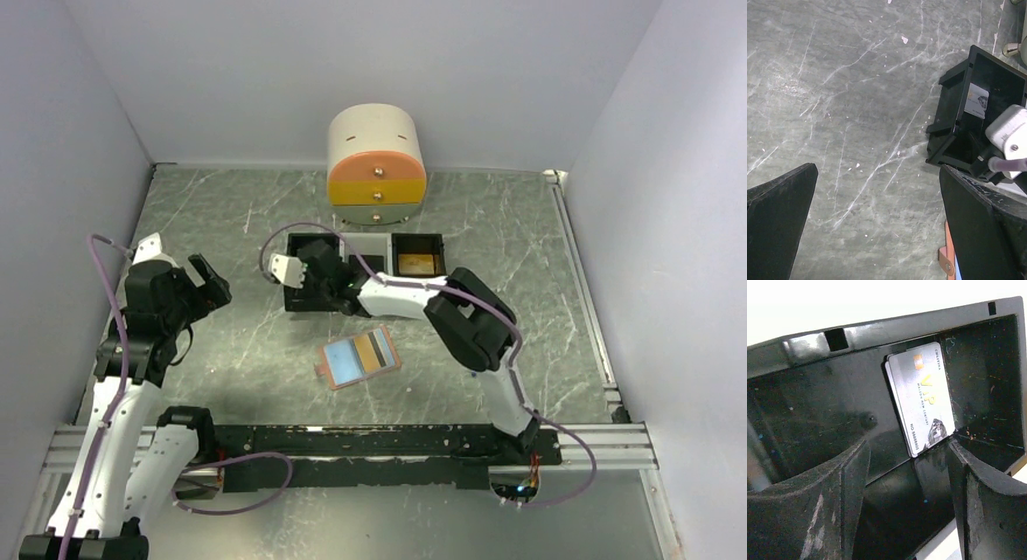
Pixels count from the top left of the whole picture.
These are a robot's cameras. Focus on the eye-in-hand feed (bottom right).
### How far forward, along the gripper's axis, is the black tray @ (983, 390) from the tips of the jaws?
4.9cm

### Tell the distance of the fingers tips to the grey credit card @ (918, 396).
5.7cm

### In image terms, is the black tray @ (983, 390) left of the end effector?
no

